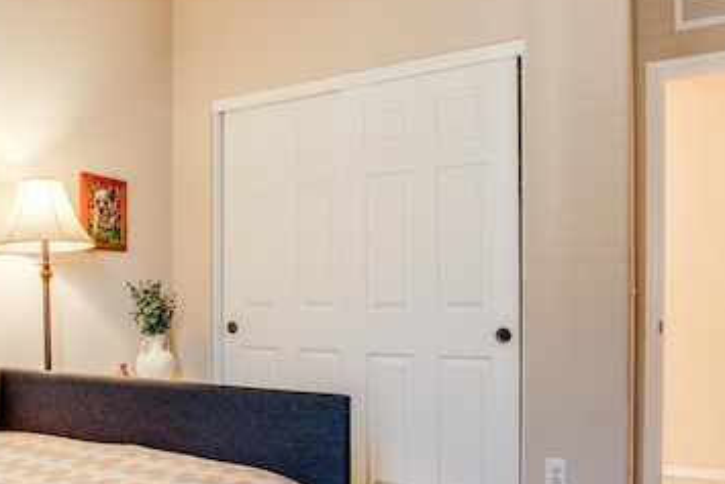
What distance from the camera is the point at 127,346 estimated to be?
9.60ft

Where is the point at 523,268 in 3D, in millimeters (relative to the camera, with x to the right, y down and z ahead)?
(612, 114, 2615)

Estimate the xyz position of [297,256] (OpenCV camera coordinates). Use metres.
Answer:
(-0.32, 0.07, 3.07)

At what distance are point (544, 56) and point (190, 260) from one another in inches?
73.7

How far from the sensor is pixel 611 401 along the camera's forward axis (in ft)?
7.97

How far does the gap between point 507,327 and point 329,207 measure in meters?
0.97

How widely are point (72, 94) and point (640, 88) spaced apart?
8.48ft

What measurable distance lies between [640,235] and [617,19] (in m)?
1.10

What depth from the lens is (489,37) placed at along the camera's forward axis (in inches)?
110

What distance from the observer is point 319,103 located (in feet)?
10.2

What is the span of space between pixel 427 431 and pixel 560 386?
0.58 m

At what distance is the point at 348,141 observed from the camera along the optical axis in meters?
3.00

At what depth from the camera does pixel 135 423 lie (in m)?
1.79

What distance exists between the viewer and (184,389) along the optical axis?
174 centimetres

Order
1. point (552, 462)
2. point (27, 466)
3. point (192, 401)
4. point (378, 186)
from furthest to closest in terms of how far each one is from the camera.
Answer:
point (378, 186) → point (552, 462) → point (192, 401) → point (27, 466)

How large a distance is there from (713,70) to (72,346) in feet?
10.1

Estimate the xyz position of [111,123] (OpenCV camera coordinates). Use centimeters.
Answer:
(-119, -56, 294)

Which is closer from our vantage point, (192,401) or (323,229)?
(192,401)

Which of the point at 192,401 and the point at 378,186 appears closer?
the point at 192,401

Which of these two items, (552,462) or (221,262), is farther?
(221,262)

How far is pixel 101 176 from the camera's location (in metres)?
2.83

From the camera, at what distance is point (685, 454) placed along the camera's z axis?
13.6 ft

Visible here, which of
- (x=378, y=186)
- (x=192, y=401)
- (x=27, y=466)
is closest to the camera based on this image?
(x=27, y=466)
